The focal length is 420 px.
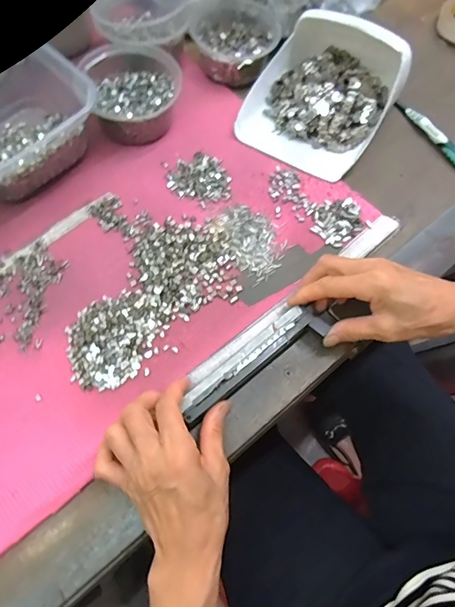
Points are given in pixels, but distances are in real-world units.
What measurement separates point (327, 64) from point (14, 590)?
0.621m

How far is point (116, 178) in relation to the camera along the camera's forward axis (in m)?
0.475

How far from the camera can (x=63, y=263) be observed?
1.403 ft

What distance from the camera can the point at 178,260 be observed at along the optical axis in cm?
42.5

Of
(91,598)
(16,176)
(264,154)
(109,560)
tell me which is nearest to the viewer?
(109,560)

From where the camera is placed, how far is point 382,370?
50.9 cm

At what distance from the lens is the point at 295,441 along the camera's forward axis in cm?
109.7

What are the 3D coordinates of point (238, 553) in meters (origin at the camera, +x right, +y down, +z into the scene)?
(0.013, 0.307, 0.511)

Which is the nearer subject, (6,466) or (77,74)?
(6,466)

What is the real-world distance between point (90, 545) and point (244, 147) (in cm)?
43.3

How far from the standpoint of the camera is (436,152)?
1.657 feet

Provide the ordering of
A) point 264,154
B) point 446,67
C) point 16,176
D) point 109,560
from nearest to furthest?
point 109,560
point 16,176
point 264,154
point 446,67

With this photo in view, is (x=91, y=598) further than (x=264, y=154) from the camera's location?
Yes

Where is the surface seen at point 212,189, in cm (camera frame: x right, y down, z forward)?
(-1.6, -12.6, 46.3)

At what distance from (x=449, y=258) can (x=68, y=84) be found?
1.469 feet

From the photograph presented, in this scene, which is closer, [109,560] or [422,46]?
[109,560]

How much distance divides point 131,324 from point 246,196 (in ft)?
0.631

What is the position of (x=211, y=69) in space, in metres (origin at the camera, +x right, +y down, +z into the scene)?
(-0.021, -0.298, 0.529)

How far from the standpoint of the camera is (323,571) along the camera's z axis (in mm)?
498

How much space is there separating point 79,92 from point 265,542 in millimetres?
566

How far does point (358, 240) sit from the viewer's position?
439mm

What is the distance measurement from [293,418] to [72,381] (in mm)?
827

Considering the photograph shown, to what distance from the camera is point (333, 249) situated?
1.428 feet
